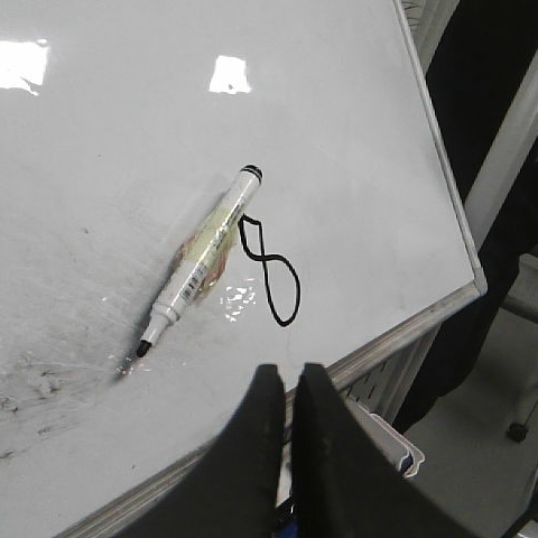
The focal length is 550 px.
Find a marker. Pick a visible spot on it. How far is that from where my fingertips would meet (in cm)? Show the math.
Where the fingertips would meet: pixel (291, 403), depth ≈ 11.6 cm
Marker: pixel (188, 275), depth ≈ 30.7 cm
Ahead = object depth − fingertip depth = 30.7 − 11.6 = 19.1 cm
Right of the fingertips ≈ -5.8 cm
Down from the fingertips ≈ -1.7 cm
Distance = √(ahead² + right² + down²) = √(19.1² + (-5.8)² + (-1.7)²) = 20.0 cm
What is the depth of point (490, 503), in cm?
155.0
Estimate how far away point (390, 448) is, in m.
0.585
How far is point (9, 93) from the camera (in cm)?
25.0
